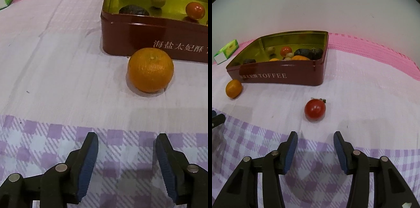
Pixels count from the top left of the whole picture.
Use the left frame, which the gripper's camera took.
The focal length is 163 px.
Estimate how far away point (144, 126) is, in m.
0.131
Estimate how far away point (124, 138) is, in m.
0.125
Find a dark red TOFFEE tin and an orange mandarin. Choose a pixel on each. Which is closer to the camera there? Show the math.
Dark red TOFFEE tin: pixel (186, 49), depth ≈ 15.8 cm
Orange mandarin: pixel (150, 69), depth ≈ 12.8 cm
Comparison: 12.8 < 15.8
Closer: orange mandarin
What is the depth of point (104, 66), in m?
0.162
